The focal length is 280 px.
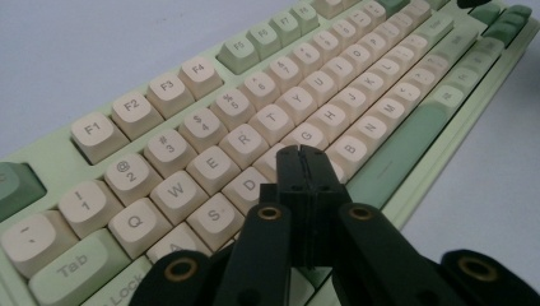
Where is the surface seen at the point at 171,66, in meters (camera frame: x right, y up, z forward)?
(-0.071, 0.062, 0.198)

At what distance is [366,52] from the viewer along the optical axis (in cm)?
17.1

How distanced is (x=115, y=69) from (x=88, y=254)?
0.142m

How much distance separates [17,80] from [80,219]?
0.146m

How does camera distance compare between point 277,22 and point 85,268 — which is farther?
point 277,22

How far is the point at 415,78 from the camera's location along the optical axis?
16.3 centimetres

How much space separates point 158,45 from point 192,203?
0.498 feet

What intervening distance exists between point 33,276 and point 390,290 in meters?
0.112

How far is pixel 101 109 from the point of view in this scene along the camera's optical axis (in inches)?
5.07

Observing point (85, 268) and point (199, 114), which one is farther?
point (199, 114)

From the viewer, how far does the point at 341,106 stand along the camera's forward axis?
0.148 meters

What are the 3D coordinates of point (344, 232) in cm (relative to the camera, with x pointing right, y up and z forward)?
(1.7, -1.8, 6.4)

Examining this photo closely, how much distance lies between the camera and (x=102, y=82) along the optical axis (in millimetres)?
185

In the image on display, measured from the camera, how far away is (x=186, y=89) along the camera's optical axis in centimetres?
13.7

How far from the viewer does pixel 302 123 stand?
145mm

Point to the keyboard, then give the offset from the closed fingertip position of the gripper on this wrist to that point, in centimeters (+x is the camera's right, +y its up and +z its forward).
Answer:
(268,115), offset (-1.1, 2.6, 2.4)

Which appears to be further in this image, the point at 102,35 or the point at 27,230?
the point at 102,35

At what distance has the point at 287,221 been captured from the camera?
66 mm
